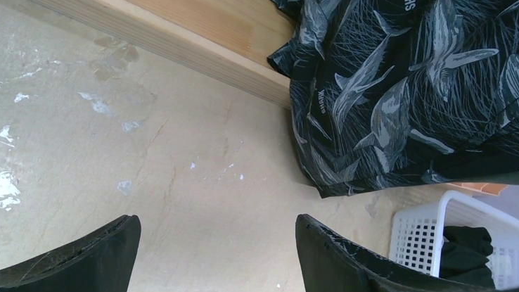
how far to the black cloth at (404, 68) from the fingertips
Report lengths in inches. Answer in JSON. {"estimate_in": 8.2}
